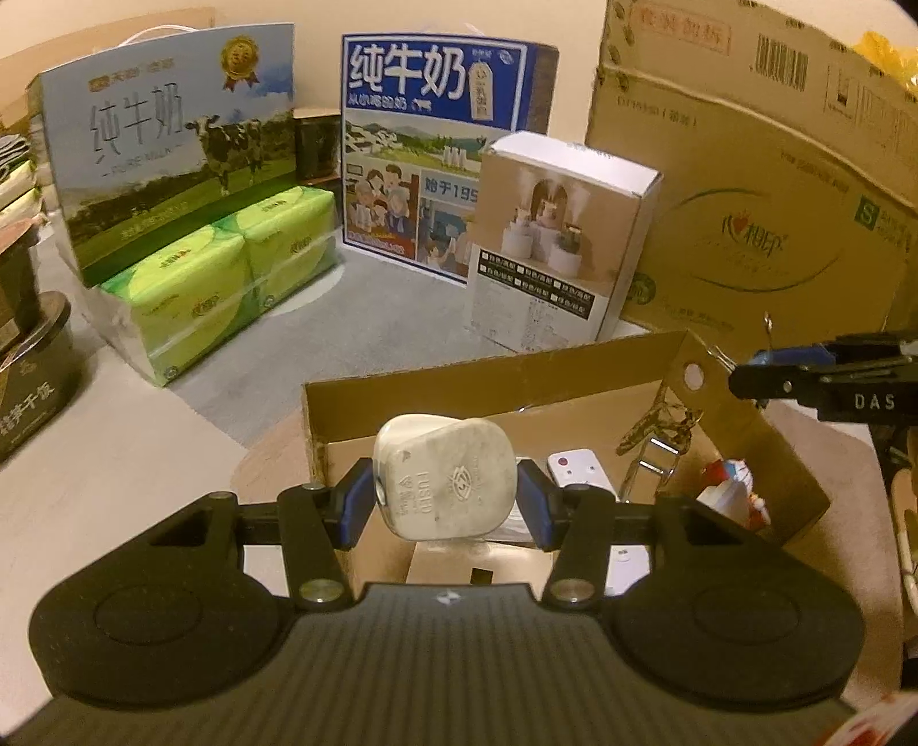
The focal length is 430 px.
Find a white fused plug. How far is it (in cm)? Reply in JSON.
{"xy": [445, 480], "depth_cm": 13.9}
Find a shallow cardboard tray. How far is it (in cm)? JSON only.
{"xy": [413, 385], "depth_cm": 29.0}
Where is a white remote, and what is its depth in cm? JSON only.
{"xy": [577, 468], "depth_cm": 29.3}
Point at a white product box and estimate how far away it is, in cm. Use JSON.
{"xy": [560, 241], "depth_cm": 31.9}
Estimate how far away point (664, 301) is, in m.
0.43
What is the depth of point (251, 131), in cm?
35.8
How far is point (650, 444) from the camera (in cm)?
33.0
